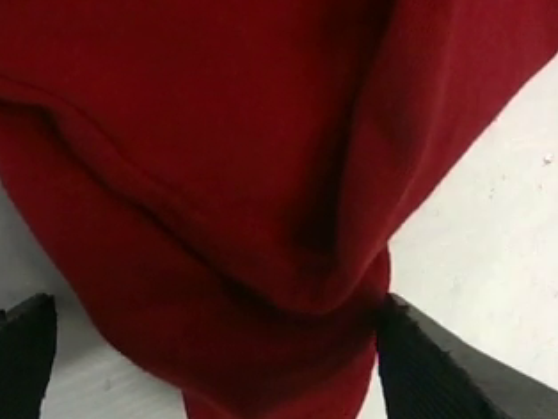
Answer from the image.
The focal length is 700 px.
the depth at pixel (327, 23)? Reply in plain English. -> Roughly 114 mm from the viewpoint.
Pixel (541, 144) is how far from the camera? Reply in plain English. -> 213 mm, roughly.
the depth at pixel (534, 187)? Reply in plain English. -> I'd say 219 mm.
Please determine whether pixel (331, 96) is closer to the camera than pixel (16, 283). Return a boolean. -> True
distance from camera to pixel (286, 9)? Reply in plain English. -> Its depth is about 111 mm.
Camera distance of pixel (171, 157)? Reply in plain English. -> Maybe 113 mm.
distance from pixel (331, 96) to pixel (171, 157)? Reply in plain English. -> roughly 29 mm
